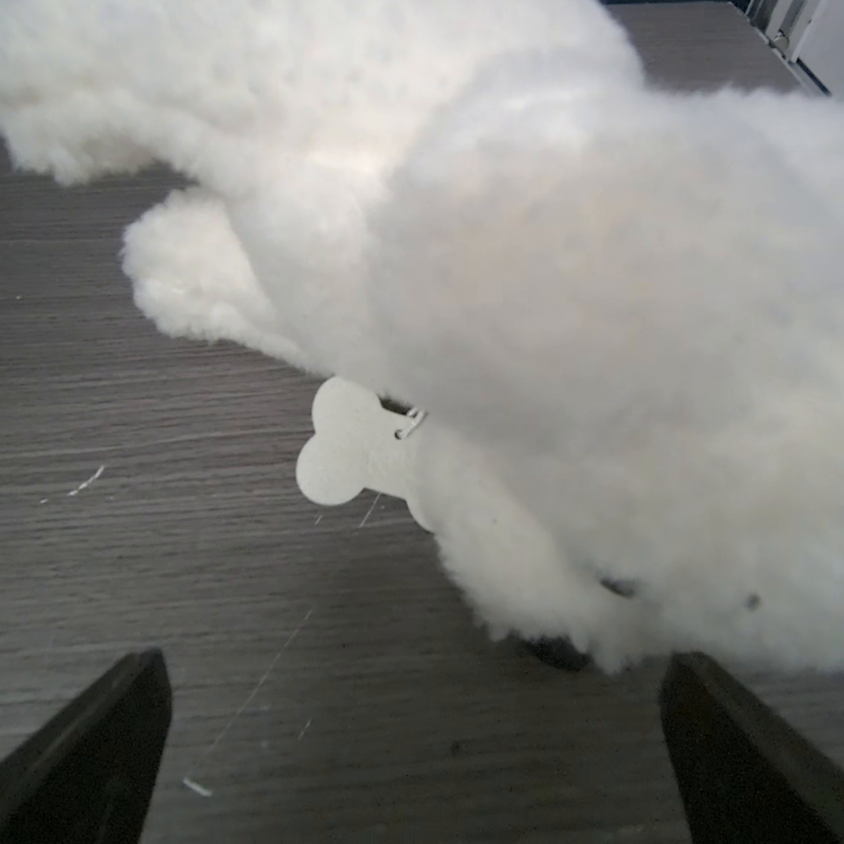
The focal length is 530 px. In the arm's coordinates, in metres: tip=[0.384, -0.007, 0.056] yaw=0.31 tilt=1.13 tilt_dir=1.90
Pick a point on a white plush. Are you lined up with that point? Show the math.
White plush: at (596, 268)
Going straight down, the gripper lands at: (434, 716)
Error right in the image ≈ 0.021 m
Error up in the image ≈ 0.029 m
Image right, in the arm's axes = (cos(yaw), sin(yaw)) = (cos(0.31), sin(0.31)) = (0.952, 0.305)
Image up, in the arm's axes = (-sin(yaw), cos(yaw)) = (-0.305, 0.952)
Move = error right × image right + error up × image up = 0.021 × (0.952, 0.305) + 0.029 × (-0.305, 0.952) = (0.011, 0.034) m
Target = tip + move = (0.384, -0.007) + (0.011, 0.034) = (0.395, 0.027) m
Distance to move = √(0.011² + 0.034²) = 0.036 m
Lined up (within 0.02 m)? 0.036 ≥ 0.02, so no
